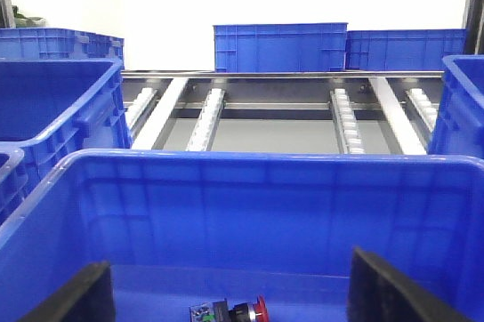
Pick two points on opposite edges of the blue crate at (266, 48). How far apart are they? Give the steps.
True size ≈ 39.0 cm
Opposite edges: (216, 49), (345, 47)
Size in the image = √((345 - 216)² + (49 - 47)²) = 129 px
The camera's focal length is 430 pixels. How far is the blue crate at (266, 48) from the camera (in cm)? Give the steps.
Distance = focal length · true size / size in the image = 430 · 39.0 / 129 = 130.0 cm
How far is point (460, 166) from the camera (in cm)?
41.3
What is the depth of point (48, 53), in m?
1.48
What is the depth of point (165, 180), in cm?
46.2
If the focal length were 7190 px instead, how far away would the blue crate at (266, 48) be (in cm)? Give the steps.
Distance = focal length · true size / size in the image = 7190 · 39.0 / 129 = 2173.7 cm
